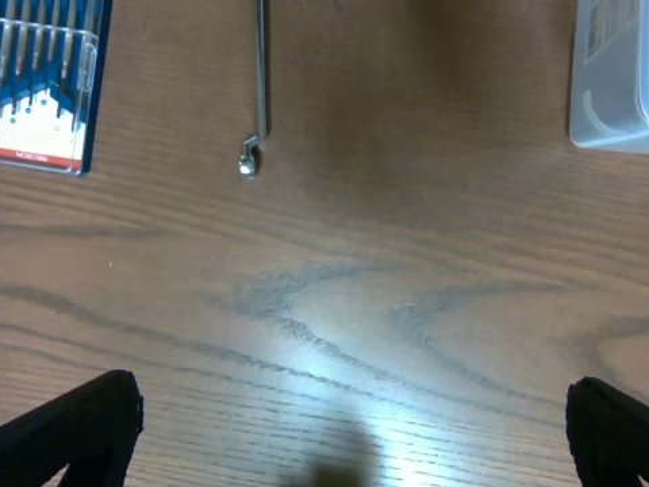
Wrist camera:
Operator: How far sideways must you move the gripper to be aligned with the screwdriver @ (2,79)? Measure in centimeters. Number only. Count right as positive.
Robot: -22.1
Operator: tcp to the screwdriver @ (2,79) along the approach axis, how far
Measure in centimeters. Number only.
Robot: 21.9
Operator: Say whether I should move up or down, in my camera's view, to point at the screwdriver @ (2,79).
Robot: up
